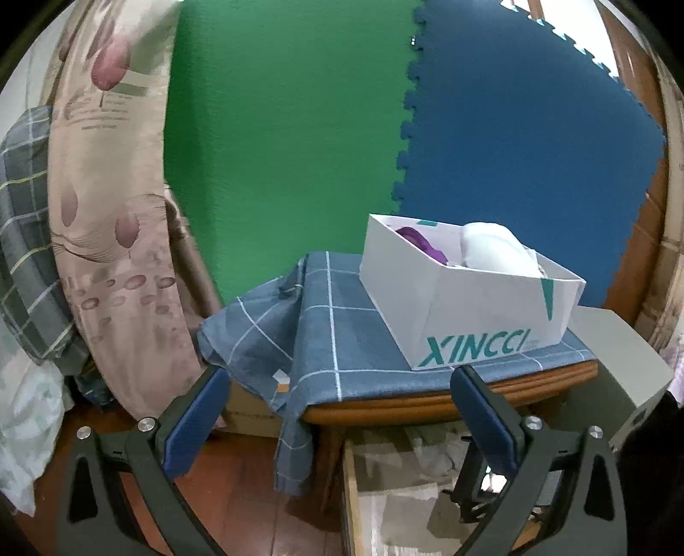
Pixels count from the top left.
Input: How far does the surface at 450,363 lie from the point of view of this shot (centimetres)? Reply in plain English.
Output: Measured from the camera, the surface at 450,363 is 25.8 centimeters away.
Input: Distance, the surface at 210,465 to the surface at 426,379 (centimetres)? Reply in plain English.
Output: Between the surface at 210,465 and the surface at 426,379, the distance is 61.0 centimeters.
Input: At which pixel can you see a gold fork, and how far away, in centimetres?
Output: I don't see any gold fork in this image.
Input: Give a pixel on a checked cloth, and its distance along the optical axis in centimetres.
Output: 325,325, 31.1 centimeters
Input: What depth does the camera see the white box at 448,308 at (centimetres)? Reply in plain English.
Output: In camera coordinates, the white box at 448,308 has a depth of 22.3 centimeters.
